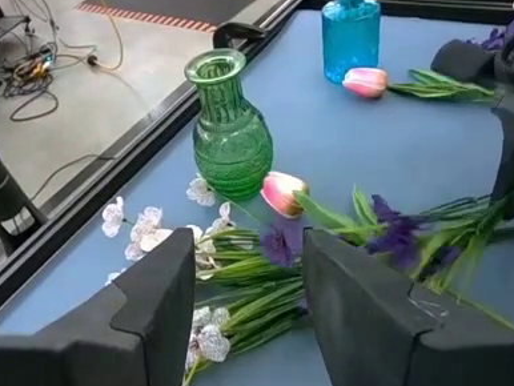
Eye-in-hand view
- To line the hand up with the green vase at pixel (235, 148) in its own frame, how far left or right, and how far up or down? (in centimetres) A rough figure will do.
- right by 1cm and down by 5cm
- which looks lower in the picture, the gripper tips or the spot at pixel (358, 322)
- the spot at pixel (358, 322)
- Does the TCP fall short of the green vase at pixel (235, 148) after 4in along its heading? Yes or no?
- yes
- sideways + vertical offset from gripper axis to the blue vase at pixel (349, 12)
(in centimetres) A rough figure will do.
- right by 14cm and up by 6cm
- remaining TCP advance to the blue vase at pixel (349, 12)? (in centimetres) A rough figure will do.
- 41cm
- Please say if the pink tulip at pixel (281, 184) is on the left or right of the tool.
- right
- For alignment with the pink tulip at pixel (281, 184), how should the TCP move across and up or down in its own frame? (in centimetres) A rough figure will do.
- right by 5cm and down by 8cm
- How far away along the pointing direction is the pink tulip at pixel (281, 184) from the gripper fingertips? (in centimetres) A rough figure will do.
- 25cm
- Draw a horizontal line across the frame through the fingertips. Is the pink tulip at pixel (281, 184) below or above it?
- above
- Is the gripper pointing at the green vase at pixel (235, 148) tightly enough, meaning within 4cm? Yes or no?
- no
